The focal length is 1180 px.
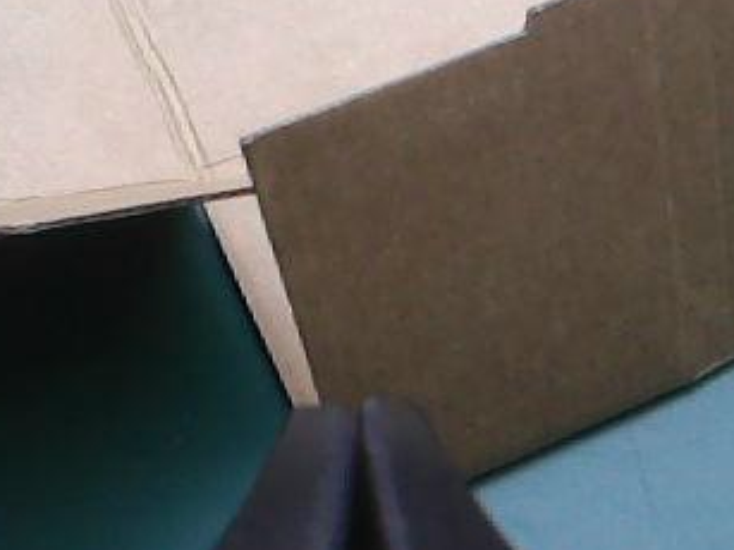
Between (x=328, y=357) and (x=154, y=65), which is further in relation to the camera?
(x=154, y=65)

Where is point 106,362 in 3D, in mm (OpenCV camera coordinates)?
(-63, 21, 288)

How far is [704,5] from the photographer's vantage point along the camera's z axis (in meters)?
0.225

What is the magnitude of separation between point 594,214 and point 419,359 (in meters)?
0.046

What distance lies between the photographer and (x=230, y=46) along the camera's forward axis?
0.335 metres

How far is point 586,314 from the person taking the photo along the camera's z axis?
0.255 m

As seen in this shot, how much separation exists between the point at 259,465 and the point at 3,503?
58 mm

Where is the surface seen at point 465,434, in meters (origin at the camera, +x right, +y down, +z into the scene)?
(0.021, 0.034, 0.259)

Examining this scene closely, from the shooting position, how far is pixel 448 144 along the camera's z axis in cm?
22.0

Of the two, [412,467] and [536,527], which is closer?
[412,467]

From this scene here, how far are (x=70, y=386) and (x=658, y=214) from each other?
14.2 centimetres

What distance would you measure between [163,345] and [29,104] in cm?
7.6

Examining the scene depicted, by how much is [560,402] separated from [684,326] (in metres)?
0.033

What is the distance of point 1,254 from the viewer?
30.5 cm

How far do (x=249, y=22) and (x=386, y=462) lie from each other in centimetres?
25.7

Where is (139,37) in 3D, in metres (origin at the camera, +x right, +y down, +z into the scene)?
(-0.066, -0.069, 0.336)

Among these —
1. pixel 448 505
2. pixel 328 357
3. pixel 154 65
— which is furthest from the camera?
pixel 154 65

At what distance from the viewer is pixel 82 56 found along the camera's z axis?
325mm

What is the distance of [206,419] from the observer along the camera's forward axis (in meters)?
0.280

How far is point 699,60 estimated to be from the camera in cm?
23.2

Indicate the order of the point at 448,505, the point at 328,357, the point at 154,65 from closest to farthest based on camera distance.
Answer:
1. the point at 448,505
2. the point at 328,357
3. the point at 154,65

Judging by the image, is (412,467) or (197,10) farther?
(197,10)

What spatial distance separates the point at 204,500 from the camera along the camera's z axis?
270mm
